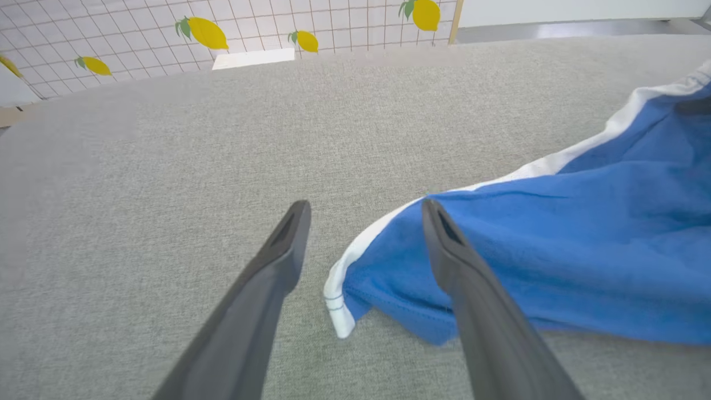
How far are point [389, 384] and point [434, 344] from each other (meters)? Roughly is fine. 0.03 m
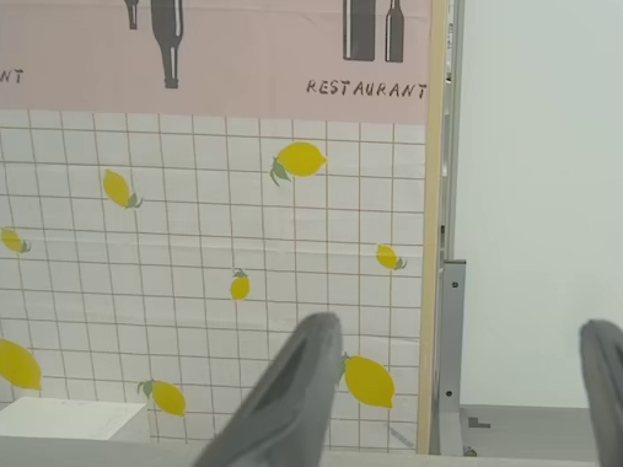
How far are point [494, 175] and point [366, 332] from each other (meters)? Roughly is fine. 0.35 m
